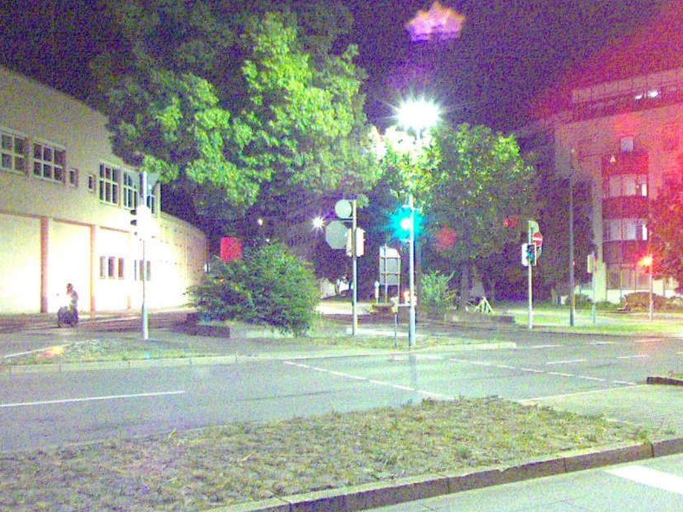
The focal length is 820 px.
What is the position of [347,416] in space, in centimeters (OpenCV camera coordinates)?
(5, 149, 787)

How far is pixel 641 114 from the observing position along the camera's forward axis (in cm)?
7012

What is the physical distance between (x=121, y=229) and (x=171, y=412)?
46.2 metres

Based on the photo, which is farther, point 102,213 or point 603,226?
point 603,226

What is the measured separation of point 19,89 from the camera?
40.4 meters

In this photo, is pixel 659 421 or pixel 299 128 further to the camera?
pixel 299 128

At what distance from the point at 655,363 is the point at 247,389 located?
29.2ft

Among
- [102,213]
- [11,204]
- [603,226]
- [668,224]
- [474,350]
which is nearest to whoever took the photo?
[474,350]

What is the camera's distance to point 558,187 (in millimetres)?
71046

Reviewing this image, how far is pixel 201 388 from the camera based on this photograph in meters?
10.8

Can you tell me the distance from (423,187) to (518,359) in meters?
26.1

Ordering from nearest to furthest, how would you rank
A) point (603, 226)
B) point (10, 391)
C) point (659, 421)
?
point (659, 421) < point (10, 391) < point (603, 226)

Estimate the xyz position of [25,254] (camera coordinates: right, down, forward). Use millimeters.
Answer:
(-16414, -84, 41271)

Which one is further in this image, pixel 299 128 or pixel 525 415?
pixel 299 128

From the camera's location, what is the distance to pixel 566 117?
246ft

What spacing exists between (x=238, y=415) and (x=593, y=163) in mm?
68915

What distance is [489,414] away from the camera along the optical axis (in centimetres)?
811

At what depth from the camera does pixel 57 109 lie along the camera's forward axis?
43963mm

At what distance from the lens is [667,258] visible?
62612 mm

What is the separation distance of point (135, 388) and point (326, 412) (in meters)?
3.75

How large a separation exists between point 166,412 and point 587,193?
227ft

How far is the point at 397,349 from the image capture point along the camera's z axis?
18.3 meters

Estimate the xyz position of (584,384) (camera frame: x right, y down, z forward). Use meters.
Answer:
(3.57, 1.82, 12.32)
